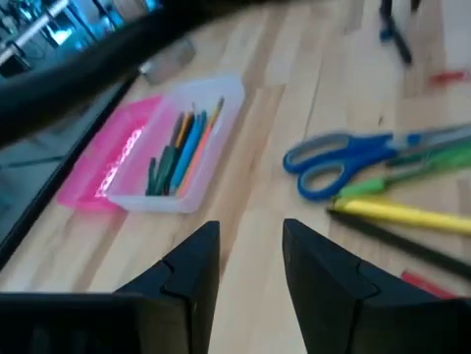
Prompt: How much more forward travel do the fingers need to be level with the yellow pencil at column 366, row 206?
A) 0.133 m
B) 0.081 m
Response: A

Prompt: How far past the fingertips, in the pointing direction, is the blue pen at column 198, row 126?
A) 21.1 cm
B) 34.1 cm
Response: B

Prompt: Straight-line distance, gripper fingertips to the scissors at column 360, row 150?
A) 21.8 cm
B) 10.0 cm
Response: A

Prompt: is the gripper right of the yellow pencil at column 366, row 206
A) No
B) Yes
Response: A

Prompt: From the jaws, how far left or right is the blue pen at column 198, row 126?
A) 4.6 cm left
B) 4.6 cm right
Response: A

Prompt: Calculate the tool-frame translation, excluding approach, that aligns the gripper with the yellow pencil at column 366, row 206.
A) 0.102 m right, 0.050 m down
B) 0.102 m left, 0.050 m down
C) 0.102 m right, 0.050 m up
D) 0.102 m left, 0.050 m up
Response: A

